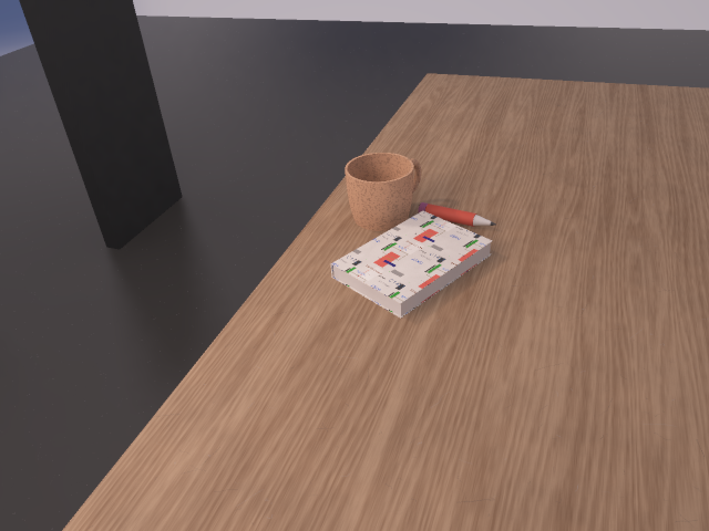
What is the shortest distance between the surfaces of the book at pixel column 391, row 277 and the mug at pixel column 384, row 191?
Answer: 15 millimetres
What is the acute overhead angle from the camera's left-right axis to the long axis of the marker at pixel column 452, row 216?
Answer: 29°
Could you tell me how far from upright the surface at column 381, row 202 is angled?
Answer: 3°
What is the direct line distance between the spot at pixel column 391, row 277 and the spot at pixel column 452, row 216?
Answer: 178 millimetres
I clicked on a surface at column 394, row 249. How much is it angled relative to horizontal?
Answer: 0°
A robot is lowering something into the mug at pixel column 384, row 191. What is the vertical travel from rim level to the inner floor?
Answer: 73 millimetres
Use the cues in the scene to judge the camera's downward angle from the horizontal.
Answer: 35°
